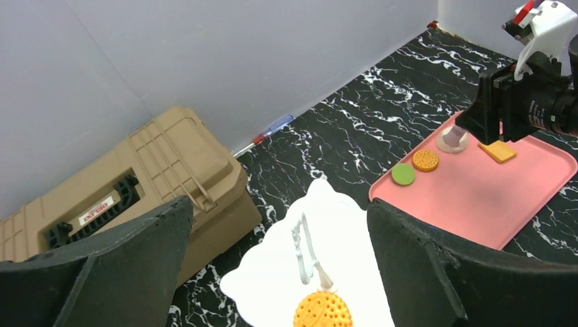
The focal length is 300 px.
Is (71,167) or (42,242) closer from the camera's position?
(42,242)

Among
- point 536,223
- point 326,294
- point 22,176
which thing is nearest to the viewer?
point 326,294

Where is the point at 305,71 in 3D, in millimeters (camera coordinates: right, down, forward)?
(54, -231, 716)

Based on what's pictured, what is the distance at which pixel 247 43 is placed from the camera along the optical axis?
23.85 inches

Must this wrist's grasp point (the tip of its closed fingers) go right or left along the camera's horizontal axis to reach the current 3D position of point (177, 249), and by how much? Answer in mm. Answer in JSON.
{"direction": "left", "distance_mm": 44}

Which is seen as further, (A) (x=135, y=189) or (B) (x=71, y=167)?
(B) (x=71, y=167)

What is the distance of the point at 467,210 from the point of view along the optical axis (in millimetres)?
508

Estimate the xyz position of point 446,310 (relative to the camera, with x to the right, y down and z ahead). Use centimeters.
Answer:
(4.4, 3.9, 7.8)

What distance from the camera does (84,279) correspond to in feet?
0.225

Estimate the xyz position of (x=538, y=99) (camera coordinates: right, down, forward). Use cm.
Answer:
(28.5, -7.5, 32.4)

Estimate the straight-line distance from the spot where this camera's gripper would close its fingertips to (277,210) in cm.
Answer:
46.9

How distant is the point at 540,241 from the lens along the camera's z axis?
45.6 cm

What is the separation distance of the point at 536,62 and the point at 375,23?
1.616 ft

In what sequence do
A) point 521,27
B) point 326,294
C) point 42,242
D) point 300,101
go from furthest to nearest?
1. point 300,101
2. point 42,242
3. point 521,27
4. point 326,294

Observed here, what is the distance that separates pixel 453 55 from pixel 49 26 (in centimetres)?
84.1

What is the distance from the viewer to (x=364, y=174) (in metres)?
0.608

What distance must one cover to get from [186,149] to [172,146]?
0.101ft

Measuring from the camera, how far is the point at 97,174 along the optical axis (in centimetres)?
49.0

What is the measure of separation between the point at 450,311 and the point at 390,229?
0.146 feet

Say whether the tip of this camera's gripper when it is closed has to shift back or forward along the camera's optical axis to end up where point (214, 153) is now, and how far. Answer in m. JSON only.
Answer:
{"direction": "forward", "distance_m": 0.301}

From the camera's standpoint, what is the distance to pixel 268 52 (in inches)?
25.27

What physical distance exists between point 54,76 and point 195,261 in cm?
38.7

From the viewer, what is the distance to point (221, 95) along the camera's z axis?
0.644 meters

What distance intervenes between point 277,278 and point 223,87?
47.6cm

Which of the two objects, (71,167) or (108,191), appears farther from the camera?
(71,167)

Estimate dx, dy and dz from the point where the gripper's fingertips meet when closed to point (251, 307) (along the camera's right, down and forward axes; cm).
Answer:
(-2.6, 10.4, 10.3)

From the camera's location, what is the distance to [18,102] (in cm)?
46.3
